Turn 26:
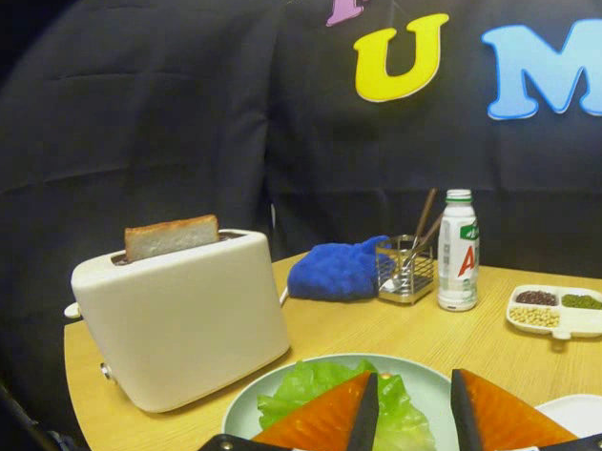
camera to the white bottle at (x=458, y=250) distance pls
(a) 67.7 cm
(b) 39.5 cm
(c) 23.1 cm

(b) 39.5 cm

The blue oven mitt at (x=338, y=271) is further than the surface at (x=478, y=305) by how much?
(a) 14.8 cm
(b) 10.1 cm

(b) 10.1 cm

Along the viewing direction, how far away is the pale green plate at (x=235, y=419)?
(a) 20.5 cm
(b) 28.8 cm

(a) 20.5 cm

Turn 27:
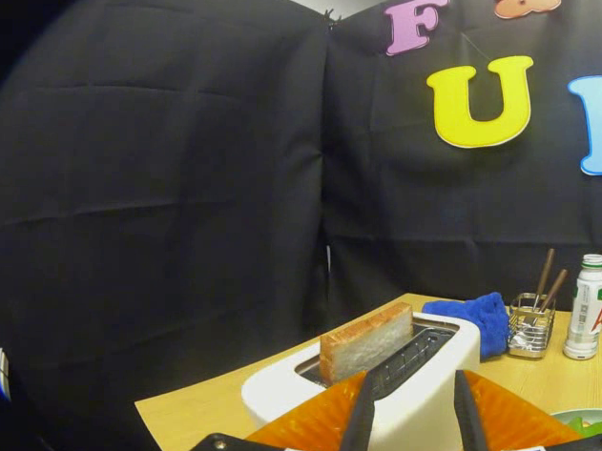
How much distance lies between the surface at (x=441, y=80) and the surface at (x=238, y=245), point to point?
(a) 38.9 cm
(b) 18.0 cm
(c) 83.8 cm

(c) 83.8 cm

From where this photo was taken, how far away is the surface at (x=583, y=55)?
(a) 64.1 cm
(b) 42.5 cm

(b) 42.5 cm

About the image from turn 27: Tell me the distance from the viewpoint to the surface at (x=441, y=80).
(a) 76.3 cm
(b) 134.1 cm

(a) 76.3 cm

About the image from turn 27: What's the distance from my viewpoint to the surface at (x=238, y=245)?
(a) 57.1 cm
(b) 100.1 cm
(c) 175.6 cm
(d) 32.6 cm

(b) 100.1 cm

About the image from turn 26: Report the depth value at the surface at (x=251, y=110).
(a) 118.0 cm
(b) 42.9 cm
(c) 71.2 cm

(a) 118.0 cm

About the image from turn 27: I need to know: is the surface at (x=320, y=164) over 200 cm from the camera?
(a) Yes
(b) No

(b) No

